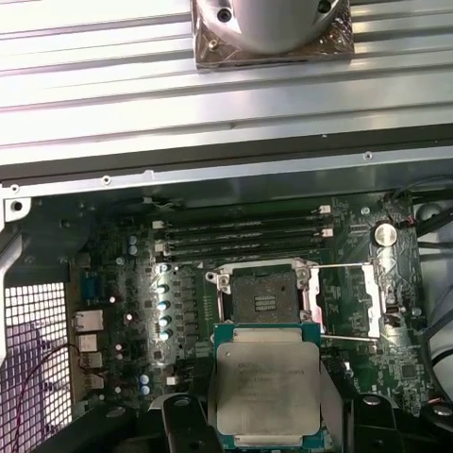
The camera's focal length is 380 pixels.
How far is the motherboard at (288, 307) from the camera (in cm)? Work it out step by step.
Actual size ≈ 30.2 cm
Endpoints: (75, 317), (422, 302)
Size in pixels = √((422 − 75)² + (317 − 302)²) = 347 px
Distance = focal length × actual size ÷ size in pixels = 380 × 30.2 ÷ 347 = 33.1 cm
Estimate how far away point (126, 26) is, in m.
0.387
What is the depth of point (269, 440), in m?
0.156
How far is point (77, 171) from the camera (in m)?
0.197
